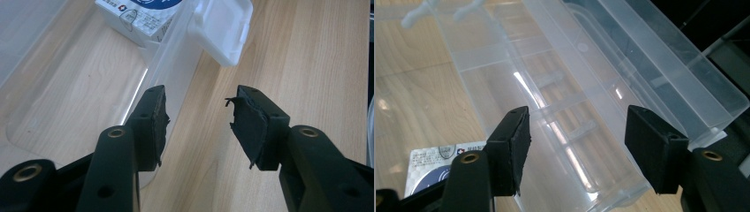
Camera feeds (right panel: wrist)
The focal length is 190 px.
Is the surface at x=420, y=18 farther from the camera than the surface at x=738, y=56, or is it the other way around? Reply in plain English.
The farther one is the surface at x=738, y=56.
Is the surface at x=456, y=74 farther from the camera than the surface at x=738, y=62, or is it the other way around? Reply in plain English.
The farther one is the surface at x=738, y=62.
Is the surface at x=438, y=92 less than 70 cm out from the lens?
yes
If you stretched a string from the surface at x=738, y=56 straight to the surface at x=440, y=67, how long would it be? Reply in plain English.
~166.2 cm
